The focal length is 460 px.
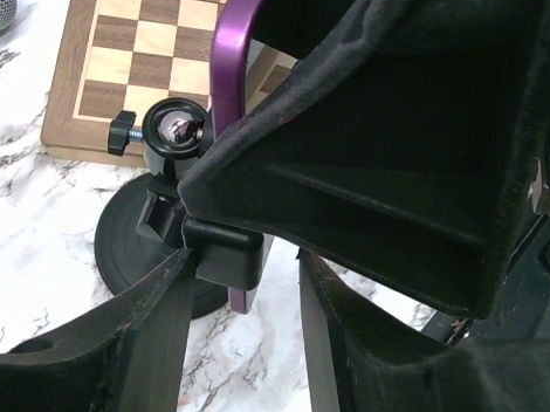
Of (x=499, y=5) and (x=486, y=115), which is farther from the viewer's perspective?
(x=486, y=115)

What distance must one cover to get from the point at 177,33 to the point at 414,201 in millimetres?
326

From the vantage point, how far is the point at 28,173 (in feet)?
1.08

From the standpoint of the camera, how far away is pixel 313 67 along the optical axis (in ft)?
0.24

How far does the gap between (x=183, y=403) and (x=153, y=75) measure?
238mm

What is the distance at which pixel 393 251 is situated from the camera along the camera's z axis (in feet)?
0.33

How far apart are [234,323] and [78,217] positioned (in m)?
0.14

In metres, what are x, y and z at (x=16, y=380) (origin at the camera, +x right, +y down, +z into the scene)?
(-0.025, 0.017, 0.043)

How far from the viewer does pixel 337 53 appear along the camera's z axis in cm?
6.7

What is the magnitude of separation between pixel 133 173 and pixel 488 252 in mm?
304

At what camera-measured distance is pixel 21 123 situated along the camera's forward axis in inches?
13.42

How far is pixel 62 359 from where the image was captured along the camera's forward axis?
0.06 m

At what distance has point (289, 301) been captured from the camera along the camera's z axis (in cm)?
34.0

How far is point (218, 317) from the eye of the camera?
32.6 cm

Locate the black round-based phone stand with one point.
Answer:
[133, 239]

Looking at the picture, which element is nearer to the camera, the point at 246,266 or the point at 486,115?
the point at 486,115

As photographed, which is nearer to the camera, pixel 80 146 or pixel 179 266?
pixel 179 266

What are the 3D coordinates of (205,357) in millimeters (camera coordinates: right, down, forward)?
(-48, 105, 316)
